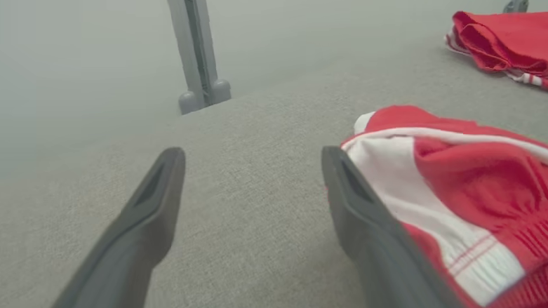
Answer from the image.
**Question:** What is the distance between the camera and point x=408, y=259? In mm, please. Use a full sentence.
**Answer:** Point x=408, y=259 is at a depth of 69 millimeters.

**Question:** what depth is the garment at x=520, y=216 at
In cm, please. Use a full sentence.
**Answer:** The z-distance from the camera to the garment at x=520, y=216 is 13.7 centimeters.

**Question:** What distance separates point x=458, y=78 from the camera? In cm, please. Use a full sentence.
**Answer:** The distance between the lens and point x=458, y=78 is 39.8 centimeters.

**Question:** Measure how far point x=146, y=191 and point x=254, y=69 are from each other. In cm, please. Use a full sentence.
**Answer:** The estimated distance from point x=254, y=69 to point x=146, y=191 is 70.2 centimeters.

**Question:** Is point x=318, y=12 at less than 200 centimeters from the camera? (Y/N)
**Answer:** Y

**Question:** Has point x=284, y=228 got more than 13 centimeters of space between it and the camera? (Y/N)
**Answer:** Y

